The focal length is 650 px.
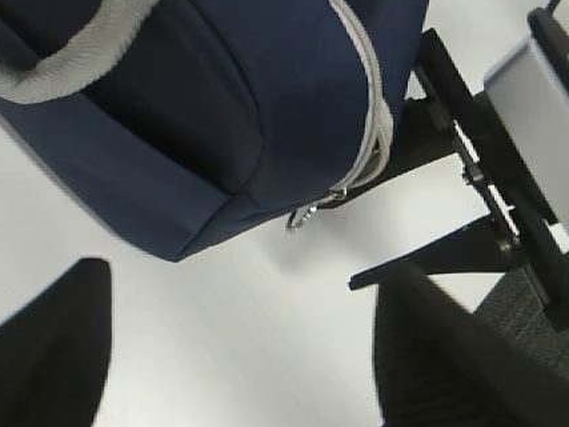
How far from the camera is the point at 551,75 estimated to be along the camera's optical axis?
9.21 inches

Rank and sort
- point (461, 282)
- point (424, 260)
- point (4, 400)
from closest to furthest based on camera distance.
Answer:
point (4, 400)
point (424, 260)
point (461, 282)

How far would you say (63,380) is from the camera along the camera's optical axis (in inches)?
3.71

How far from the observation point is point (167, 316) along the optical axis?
1.211ft

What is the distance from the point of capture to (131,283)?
36.6 centimetres

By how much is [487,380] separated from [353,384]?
1.058 ft

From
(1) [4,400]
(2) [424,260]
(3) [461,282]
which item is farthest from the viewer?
(3) [461,282]

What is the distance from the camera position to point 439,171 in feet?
1.443

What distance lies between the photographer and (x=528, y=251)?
0.882ft

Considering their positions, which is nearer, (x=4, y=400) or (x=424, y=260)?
(x=4, y=400)

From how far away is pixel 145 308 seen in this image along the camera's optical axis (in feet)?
1.201

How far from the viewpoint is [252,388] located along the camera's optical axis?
0.377 m

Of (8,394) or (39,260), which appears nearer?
(8,394)

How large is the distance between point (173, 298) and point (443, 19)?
0.270 m

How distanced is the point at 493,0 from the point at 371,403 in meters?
0.296

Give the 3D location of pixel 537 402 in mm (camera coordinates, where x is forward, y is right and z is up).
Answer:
(79, 28, -21)

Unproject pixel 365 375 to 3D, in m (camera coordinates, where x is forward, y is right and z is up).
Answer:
(0.399, 0.047, -0.094)

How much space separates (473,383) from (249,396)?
0.305 metres

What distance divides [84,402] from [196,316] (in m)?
0.269

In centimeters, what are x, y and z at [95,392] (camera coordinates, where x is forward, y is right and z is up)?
(11.4, -3.2, -3.1)

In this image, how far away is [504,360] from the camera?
0.089m
